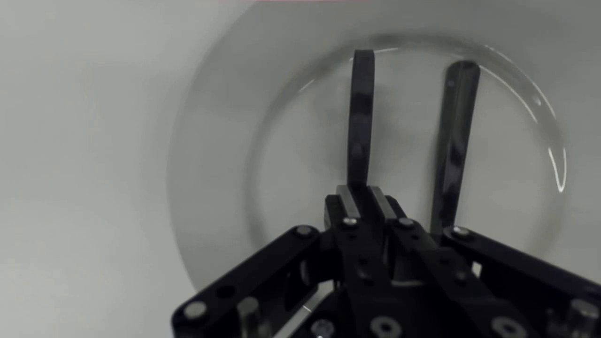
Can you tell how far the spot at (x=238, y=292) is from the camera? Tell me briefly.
Looking through the camera, the spot at (x=238, y=292) is about 8.8 centimetres away.

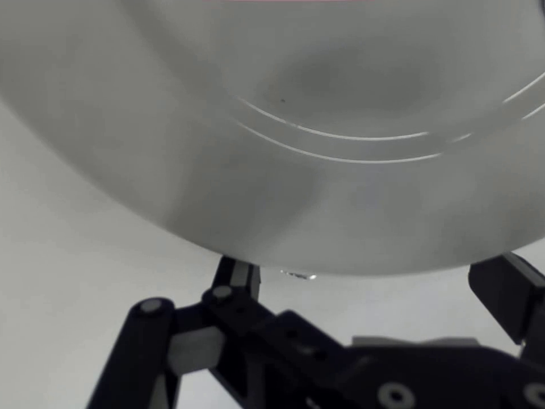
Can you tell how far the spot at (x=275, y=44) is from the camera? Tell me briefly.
Looking through the camera, the spot at (x=275, y=44) is about 13.2 centimetres away.

